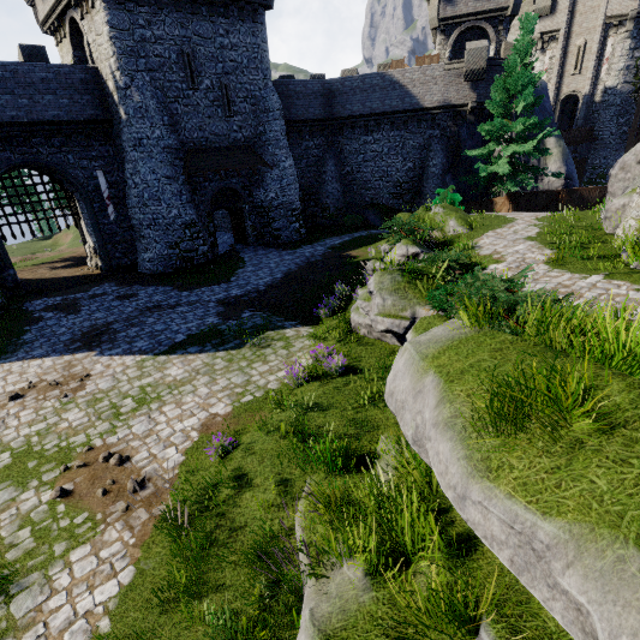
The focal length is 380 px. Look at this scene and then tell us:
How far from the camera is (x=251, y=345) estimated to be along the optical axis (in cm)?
1258

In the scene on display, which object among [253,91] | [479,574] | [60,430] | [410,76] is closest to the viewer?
[479,574]

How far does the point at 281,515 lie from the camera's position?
20.6 feet

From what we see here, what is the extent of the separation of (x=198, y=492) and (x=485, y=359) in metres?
5.61

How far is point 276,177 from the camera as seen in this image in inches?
1055

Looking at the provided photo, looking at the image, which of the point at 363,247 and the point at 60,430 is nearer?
the point at 60,430

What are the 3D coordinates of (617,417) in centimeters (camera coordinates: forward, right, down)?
(290, 220, 73)

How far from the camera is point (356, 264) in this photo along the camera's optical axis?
21491mm

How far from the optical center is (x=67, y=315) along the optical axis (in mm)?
17436

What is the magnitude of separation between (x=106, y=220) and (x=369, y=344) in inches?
815

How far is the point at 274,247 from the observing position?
26.5m

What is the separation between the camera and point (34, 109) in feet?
65.1

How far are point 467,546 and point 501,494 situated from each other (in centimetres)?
185

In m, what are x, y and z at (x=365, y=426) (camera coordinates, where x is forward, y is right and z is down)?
(7.85, 0.92, 2.21)

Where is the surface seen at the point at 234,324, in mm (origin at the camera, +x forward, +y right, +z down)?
(14189, -3196, 204)

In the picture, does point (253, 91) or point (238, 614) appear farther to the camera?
point (253, 91)

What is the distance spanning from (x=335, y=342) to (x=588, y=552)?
9326mm

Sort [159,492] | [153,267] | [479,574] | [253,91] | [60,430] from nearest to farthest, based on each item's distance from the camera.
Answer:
[479,574], [159,492], [60,430], [153,267], [253,91]

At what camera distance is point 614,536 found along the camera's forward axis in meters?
2.33

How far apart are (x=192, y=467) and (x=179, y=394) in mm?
2973

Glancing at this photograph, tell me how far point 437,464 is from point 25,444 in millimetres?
9566

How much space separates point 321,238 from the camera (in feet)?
93.1

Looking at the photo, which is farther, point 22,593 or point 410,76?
point 410,76
